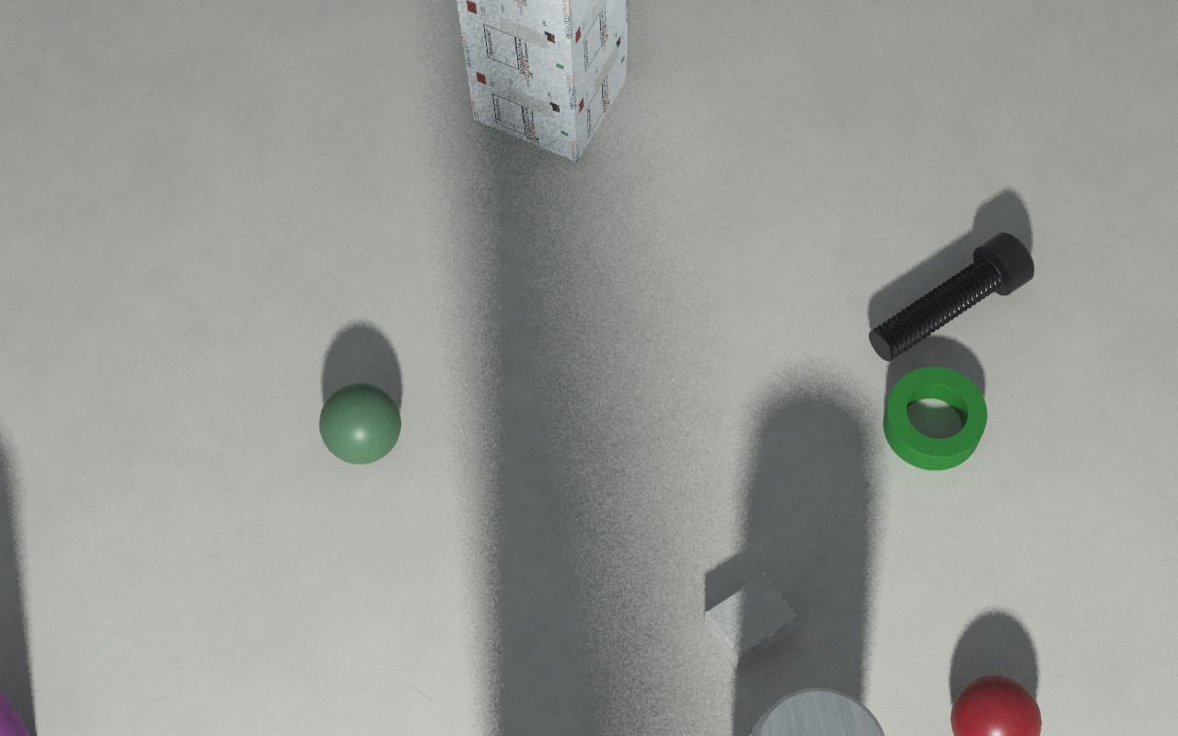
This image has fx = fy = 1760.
Q1. Estimate depth: the spot at (1106, 673).
A1. approx. 87.6 centimeters

Q2. What distance separates the bolt at (956, 294) from the camera?
A2. approx. 94.4 centimeters

Q3. Using depth, how far is the ball at (995, 709) from the bolt at (956, 294)?
A3. approx. 23.2 centimeters

